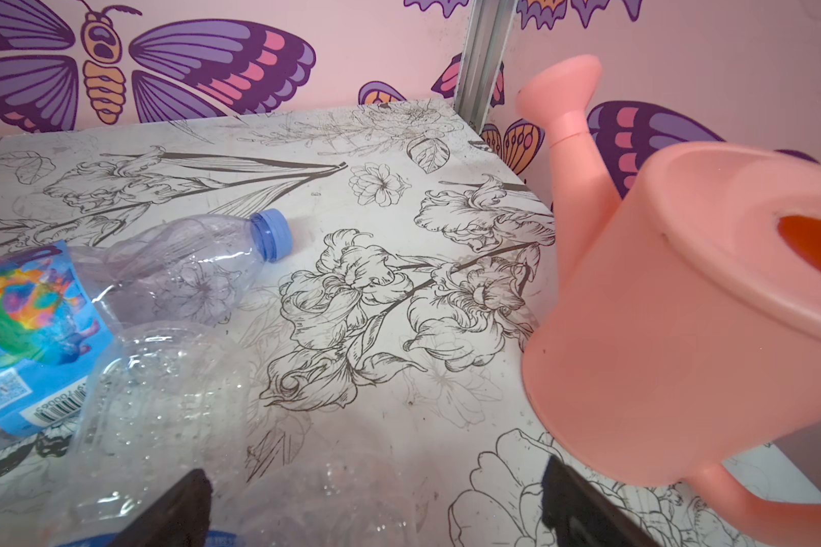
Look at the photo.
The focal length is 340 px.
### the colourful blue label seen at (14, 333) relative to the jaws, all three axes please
5.8 inches left; 0.5 inches up; 2.1 inches forward

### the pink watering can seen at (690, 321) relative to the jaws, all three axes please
3.8 inches right; 1.3 inches up; 1.2 inches forward

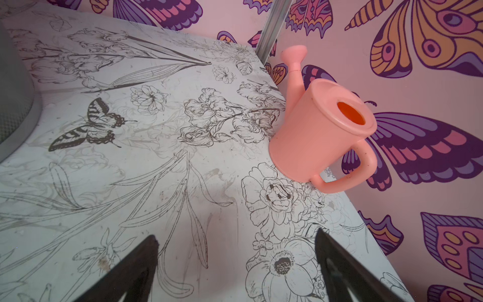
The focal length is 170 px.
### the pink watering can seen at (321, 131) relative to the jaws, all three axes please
3.9 inches right; 0.5 inches up; 5.1 inches forward

